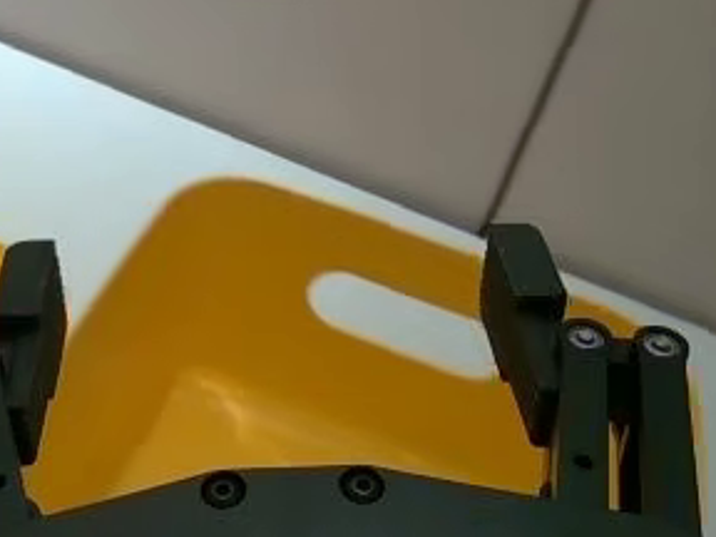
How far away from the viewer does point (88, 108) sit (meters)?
around 0.552 m

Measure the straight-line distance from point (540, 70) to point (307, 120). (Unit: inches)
around 5.3 in

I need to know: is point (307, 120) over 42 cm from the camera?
yep

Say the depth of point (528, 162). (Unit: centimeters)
around 51.2 cm

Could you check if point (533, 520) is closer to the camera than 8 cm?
nope

